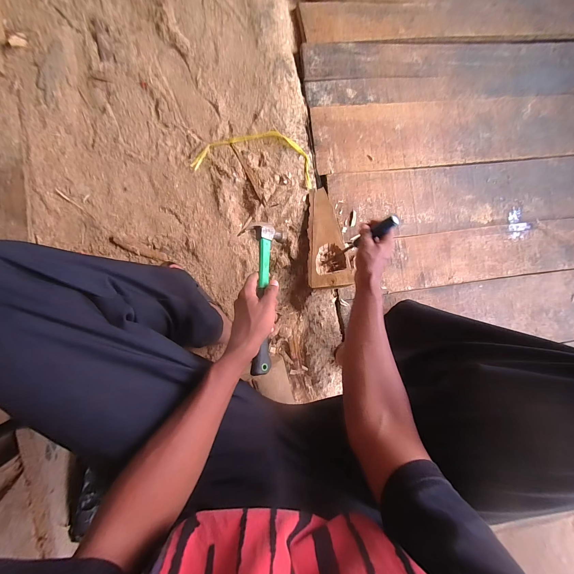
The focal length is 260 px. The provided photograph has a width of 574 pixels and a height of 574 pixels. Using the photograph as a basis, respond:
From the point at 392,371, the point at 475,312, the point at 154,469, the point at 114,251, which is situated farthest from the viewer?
the point at 475,312

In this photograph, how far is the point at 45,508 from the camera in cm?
51.9

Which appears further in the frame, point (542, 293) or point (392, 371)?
point (542, 293)

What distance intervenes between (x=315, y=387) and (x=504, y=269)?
2.095 feet

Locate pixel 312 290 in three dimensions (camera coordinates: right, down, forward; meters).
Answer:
(0.068, 0.010, 0.706)

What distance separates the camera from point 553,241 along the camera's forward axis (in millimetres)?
771

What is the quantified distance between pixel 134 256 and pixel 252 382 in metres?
0.447

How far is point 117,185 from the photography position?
68.4 cm

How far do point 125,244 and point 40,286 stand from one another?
0.431 meters

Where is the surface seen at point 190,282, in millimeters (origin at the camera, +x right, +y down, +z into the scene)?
(-223, -10, 607)

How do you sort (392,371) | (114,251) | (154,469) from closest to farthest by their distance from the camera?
1. (154,469)
2. (392,371)
3. (114,251)

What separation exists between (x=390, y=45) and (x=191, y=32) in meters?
0.544

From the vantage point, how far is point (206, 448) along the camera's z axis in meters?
0.335

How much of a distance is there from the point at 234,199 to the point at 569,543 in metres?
1.345

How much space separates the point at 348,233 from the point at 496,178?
1.568 ft

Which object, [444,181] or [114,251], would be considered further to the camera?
[444,181]

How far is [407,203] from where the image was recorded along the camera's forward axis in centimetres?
73.7

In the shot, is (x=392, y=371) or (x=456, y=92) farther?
(x=456, y=92)

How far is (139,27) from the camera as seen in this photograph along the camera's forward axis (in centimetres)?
68.1

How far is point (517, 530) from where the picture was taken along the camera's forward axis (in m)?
0.743

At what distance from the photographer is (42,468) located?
0.524 m

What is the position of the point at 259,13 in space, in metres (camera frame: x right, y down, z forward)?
(-0.073, -0.724, 0.698)

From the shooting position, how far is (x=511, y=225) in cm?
76.5
